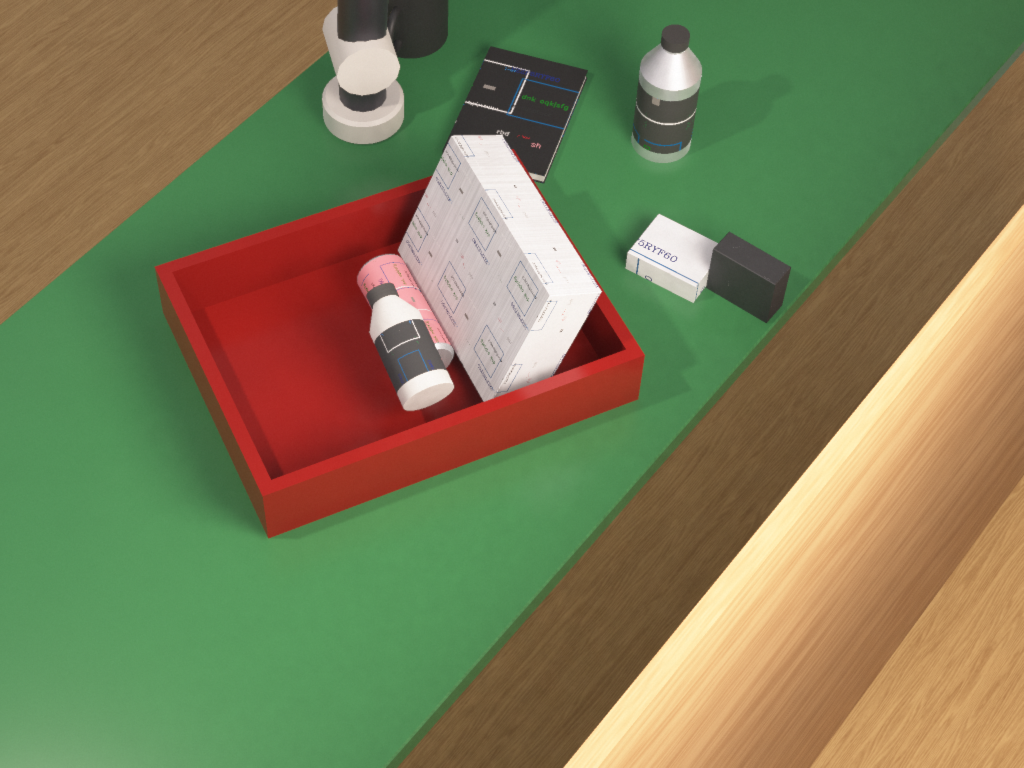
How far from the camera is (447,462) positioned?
1.858 meters

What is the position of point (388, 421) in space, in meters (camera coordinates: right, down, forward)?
(-0.123, 0.037, 1.899)

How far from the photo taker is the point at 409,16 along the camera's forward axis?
2151mm

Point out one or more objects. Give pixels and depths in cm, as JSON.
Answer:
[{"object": "mug", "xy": [417, 26], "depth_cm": 216.5}, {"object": "bottle", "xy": [667, 98], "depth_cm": 203.9}]

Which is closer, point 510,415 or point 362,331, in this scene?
point 510,415

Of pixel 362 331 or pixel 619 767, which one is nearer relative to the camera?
pixel 619 767

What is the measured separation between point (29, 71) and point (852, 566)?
194.5 cm

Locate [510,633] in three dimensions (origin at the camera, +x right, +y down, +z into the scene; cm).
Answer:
(-0.1, 23.4, 178.8)

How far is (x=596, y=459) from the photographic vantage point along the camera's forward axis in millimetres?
1885

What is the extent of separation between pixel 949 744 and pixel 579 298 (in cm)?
112.2

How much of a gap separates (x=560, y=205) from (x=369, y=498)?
43.0 centimetres

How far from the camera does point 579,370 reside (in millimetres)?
1855

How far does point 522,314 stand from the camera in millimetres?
1821

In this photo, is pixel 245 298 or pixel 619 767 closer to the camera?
pixel 619 767

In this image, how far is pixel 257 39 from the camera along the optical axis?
3365 millimetres

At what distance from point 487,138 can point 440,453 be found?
12.88 inches

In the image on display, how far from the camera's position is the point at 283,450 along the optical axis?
1875mm

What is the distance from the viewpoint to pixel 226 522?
71.95 inches
